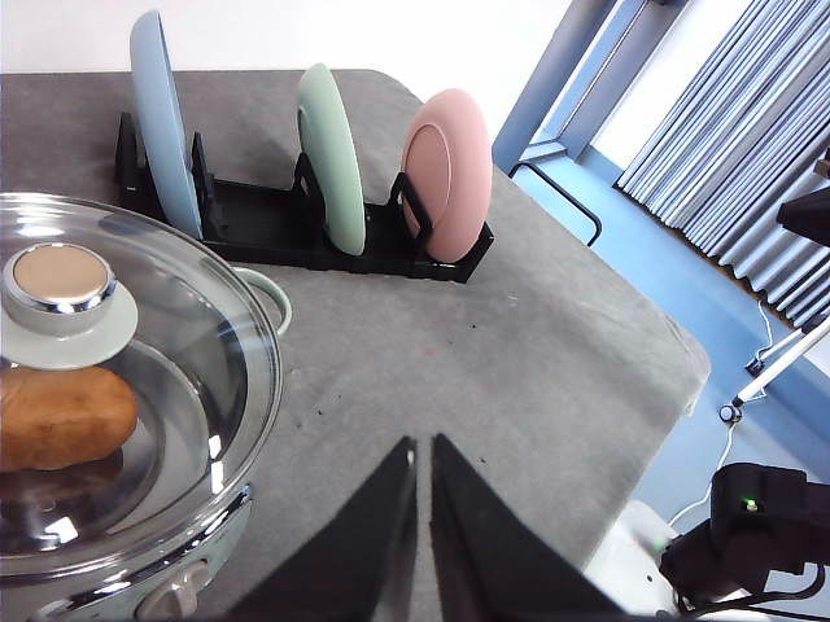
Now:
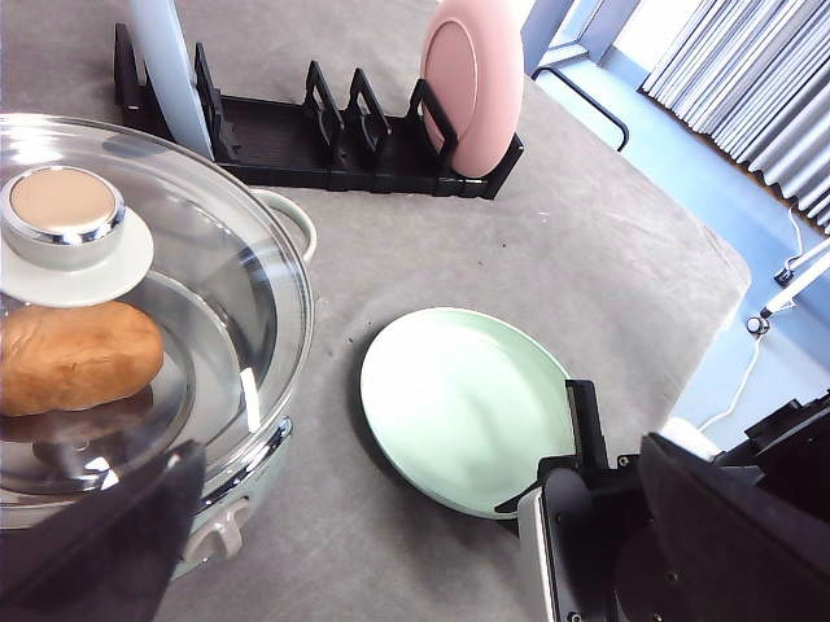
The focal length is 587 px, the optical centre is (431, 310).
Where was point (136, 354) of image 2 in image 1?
[111, 417]
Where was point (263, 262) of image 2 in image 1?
[240, 335]
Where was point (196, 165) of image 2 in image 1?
[183, 243]
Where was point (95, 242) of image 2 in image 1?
[85, 312]
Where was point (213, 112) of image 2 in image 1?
[205, 194]
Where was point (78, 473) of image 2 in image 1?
[40, 533]
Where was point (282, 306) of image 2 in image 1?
[253, 377]
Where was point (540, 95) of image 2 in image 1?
[513, 189]
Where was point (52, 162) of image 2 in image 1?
[53, 238]
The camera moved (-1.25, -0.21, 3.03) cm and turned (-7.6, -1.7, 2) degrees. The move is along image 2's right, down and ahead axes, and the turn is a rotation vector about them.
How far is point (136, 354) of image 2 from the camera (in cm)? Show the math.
Same point in image 1: (111, 417)
Lens distortion: small
With the camera's turn undone = (111, 417) rotated by (7.6, 1.7, -2) degrees = (141, 347)
Parallax in y = 347 - 354 = -7 px, too small to triangulate
Estimated depth ~ 33.0 cm
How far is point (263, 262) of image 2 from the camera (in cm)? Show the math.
Same point in image 1: (240, 335)
Lens distortion: small
With the camera's turn undone = (240, 335) rotated by (7.6, 1.7, -2) degrees = (258, 263)
Parallax in x = 258 - 263 = -5 px, too small to triangulate
Estimated depth ~ 36.4 cm
